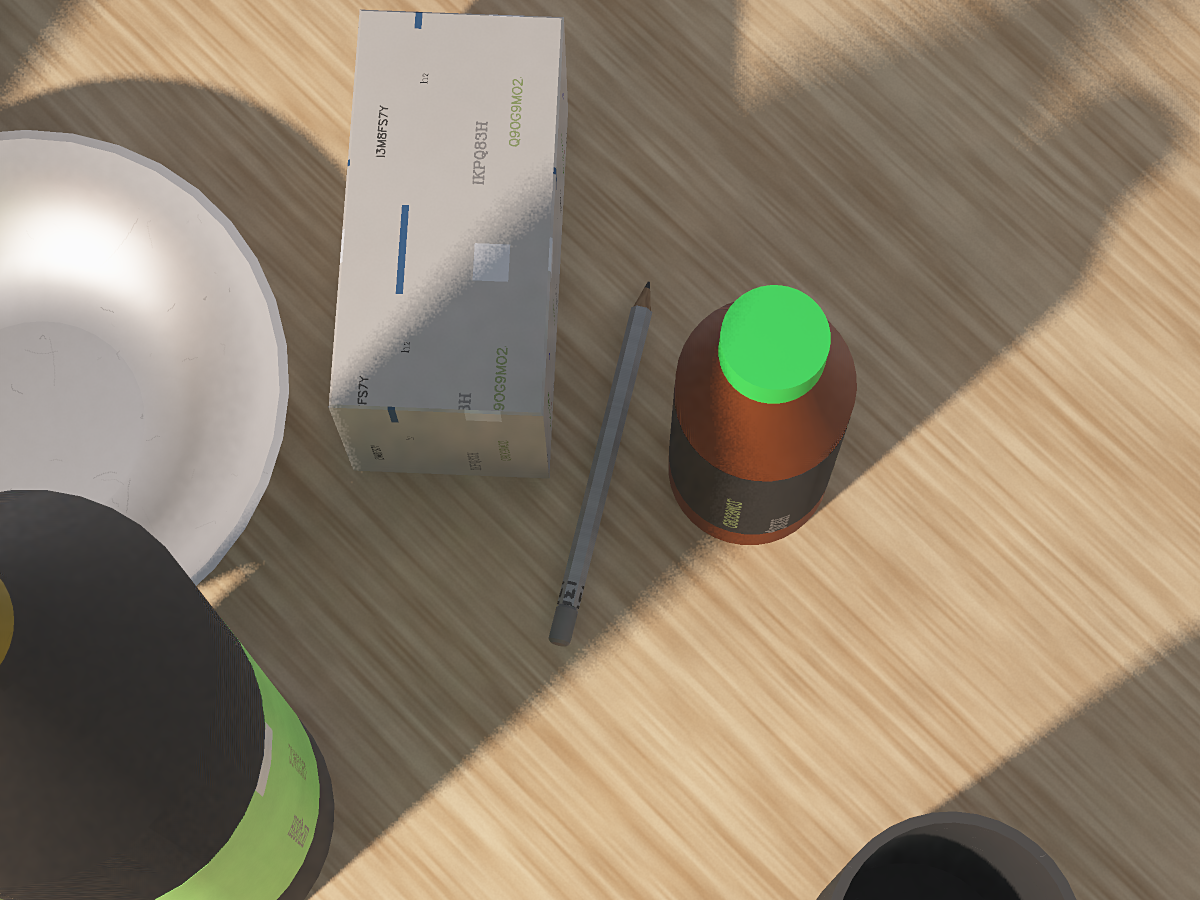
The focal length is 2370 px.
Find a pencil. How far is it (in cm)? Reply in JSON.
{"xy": [601, 471], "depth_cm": 76.7}
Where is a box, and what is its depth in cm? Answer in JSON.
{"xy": [451, 244], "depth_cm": 71.8}
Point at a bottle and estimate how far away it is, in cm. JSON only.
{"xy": [759, 415], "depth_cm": 66.2}
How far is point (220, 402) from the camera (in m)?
0.77
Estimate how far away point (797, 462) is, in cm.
67.8
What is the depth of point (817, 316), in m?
0.65
